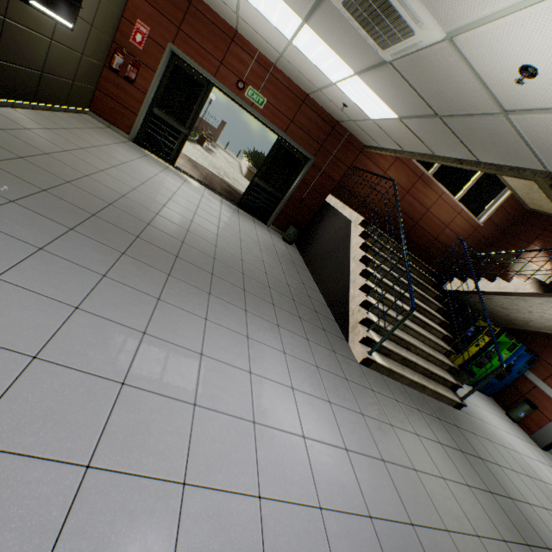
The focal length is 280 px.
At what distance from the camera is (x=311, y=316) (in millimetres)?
4574

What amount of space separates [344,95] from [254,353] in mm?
5016

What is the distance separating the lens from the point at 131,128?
21.6 feet

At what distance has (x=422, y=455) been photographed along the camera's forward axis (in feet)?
10.5

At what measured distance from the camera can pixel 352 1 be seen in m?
2.67

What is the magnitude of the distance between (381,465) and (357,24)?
4.50m

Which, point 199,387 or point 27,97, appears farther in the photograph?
point 27,97

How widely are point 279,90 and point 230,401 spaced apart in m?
7.05

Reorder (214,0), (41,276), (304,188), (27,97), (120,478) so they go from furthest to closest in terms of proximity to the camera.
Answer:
(304,188)
(214,0)
(27,97)
(41,276)
(120,478)

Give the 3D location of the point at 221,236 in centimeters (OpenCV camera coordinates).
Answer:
(-101, -72, 508)

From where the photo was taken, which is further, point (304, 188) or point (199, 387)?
point (304, 188)

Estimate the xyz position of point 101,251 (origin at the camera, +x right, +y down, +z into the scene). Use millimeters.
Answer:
(-1718, -242, 2715)

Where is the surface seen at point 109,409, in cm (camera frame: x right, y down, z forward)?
(-97, 78, 161)

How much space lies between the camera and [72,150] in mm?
4219

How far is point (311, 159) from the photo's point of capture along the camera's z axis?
7.46m

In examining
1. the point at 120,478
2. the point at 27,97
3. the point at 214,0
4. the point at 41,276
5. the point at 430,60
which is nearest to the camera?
the point at 120,478

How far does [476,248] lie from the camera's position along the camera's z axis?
9.62m

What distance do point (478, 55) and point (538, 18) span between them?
24.2 inches

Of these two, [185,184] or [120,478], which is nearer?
[120,478]

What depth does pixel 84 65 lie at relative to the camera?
5336mm

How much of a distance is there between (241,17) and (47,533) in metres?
7.05

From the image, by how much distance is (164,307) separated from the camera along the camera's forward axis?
2.60 meters

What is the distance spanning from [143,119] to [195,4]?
8.48 feet
